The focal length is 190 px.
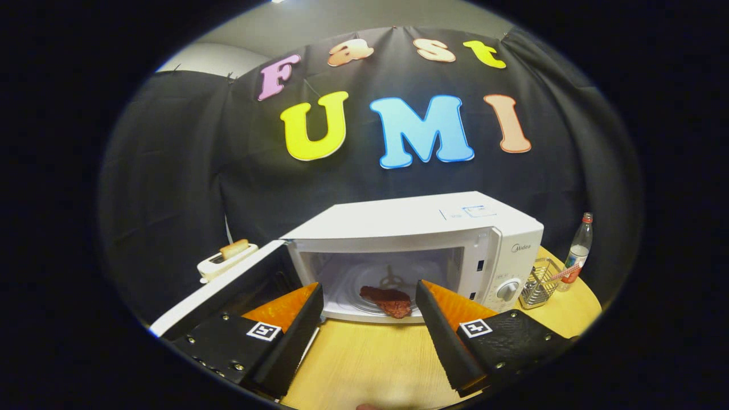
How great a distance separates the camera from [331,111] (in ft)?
2.035

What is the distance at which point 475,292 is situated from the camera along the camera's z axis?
22.8cm

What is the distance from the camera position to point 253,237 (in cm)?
76.9

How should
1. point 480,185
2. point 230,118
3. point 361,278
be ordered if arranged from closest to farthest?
point 361,278
point 480,185
point 230,118

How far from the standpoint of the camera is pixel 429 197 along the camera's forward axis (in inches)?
15.94

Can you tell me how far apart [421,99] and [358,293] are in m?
0.727

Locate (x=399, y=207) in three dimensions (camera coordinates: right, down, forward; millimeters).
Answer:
(57, -11, 353)

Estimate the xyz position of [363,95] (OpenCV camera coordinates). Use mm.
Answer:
(-23, -514, 582)

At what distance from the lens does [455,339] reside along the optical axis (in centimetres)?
6.2

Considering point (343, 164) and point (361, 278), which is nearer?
point (361, 278)

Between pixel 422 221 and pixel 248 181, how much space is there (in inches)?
31.76

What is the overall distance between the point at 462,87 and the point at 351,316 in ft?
2.938

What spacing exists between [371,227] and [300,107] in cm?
71.9

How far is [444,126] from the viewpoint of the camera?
1.814 ft

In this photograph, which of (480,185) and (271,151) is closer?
(480,185)

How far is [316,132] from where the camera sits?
0.648 metres

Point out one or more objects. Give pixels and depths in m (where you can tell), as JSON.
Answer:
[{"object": "microwave", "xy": [421, 239], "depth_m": 0.210}, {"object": "food", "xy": [387, 300], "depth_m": 0.309}, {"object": "bottle", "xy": [579, 250]}, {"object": "wooden table", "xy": [370, 364]}, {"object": "toaster", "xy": [225, 259], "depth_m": 0.370}, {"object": "wire basket", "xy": [540, 282]}]

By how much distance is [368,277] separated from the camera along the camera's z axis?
431 millimetres
